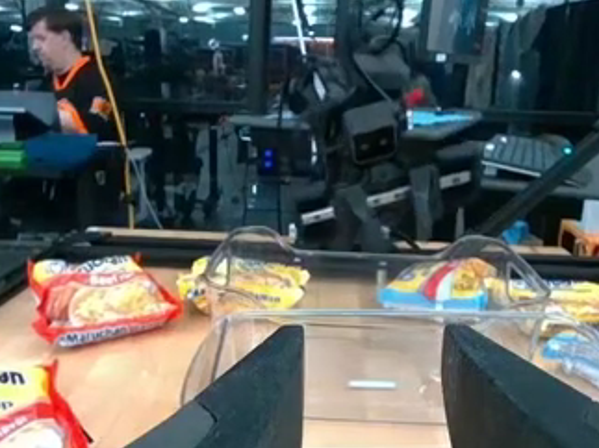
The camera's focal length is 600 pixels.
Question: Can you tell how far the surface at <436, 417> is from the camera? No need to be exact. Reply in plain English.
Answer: Seen from the camera, the surface at <436, 417> lies at a depth of 456mm.

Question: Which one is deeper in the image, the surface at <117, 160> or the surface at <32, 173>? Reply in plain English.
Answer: As for the surface at <32, 173> and the surface at <117, 160>, the farther away is the surface at <117, 160>.

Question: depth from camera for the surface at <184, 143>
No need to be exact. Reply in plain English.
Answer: The range from the camera to the surface at <184, 143> is 3646mm.

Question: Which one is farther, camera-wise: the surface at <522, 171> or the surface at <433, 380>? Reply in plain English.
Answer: When the surface at <522, 171> and the surface at <433, 380> are compared by camera distance, the farther is the surface at <522, 171>.

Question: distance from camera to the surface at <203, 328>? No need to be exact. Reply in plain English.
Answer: Along the camera's viewing axis, the surface at <203, 328> is 609mm out.

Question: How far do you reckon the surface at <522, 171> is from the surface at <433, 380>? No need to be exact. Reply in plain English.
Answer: Taking depth into account, the surface at <522, 171> and the surface at <433, 380> are 744mm apart.

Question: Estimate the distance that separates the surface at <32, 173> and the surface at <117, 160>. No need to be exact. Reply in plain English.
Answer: Between the surface at <32, 173> and the surface at <117, 160>, the distance is 383mm.

